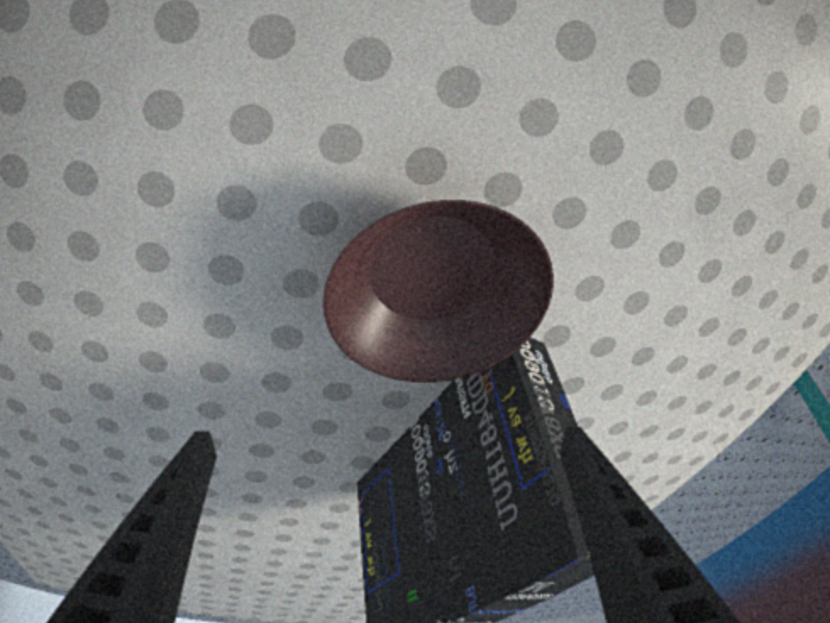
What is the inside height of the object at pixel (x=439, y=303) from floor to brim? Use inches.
1
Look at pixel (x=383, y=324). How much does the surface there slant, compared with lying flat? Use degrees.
46
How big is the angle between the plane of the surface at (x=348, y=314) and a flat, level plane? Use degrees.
50
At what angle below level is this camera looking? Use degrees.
49
